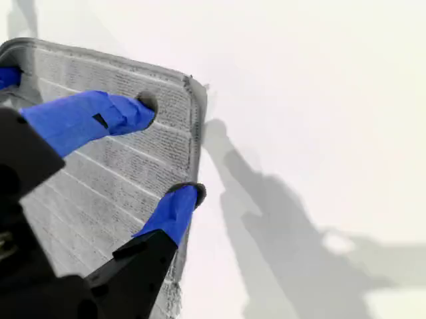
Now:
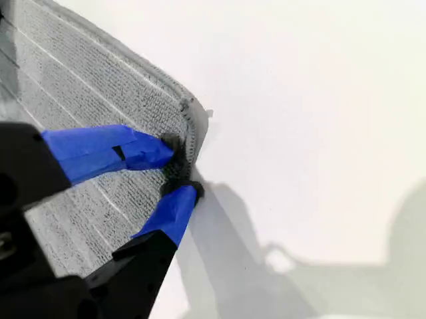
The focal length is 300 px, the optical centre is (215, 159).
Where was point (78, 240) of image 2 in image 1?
hidden
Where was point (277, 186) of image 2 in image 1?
[308, 158]
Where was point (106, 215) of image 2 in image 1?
hidden
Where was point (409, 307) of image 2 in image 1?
out of view
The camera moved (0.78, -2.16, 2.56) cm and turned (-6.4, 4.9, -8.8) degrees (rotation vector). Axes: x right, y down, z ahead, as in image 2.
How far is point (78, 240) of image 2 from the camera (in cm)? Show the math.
Same point in image 1: hidden, so can't triangulate
Depth ≈ 20.1 cm
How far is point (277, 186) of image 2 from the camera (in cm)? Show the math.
Same point in image 1: (308, 158)
Lens distortion: small
Corrected for the turn = (308, 158) rotated by (6.4, -4.9, 8.8) degrees = (283, 137)
Parallax in y = 137 − 186 = -49 px
Pixels from centre = 137 − 159 = -22 px
Depth = (focal length × move down − pixels from centre × move ahead) ÷ parallax = (300 × (-2.16) − (-22) × 2.56) ÷ (-49) = (-648 − (-56.32)) ÷ (-49) = -591.68 ÷ (-49) = 12.1 cm
